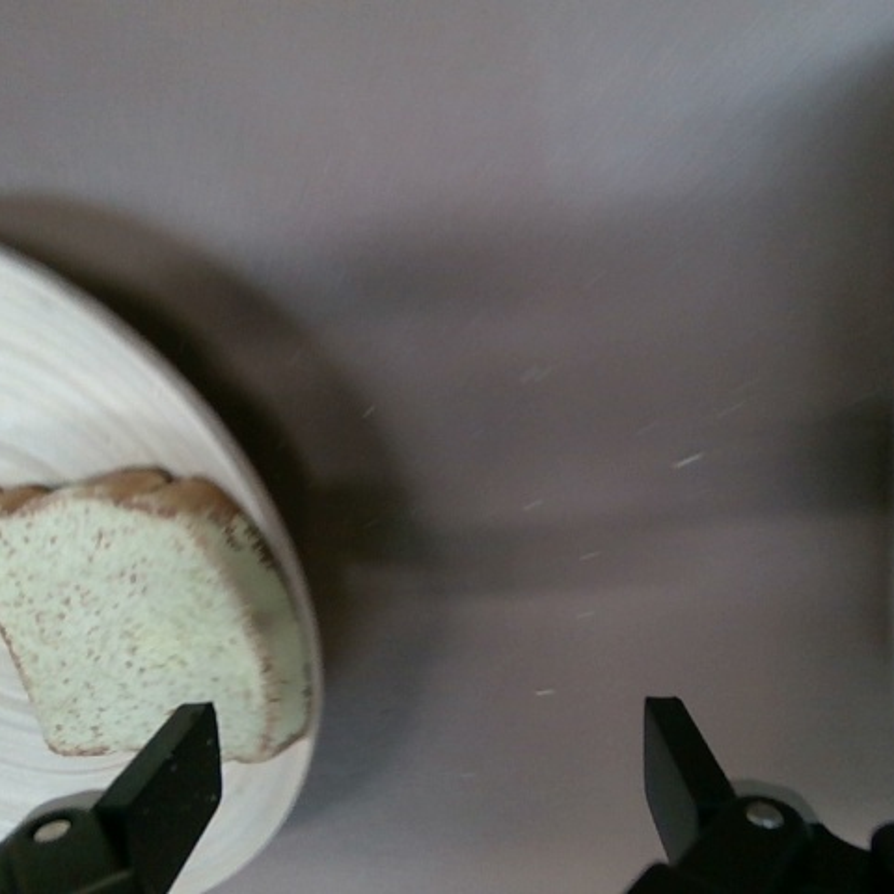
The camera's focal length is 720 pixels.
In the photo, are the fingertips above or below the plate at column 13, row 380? below
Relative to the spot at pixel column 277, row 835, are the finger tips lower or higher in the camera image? higher
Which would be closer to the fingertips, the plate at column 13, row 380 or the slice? the slice
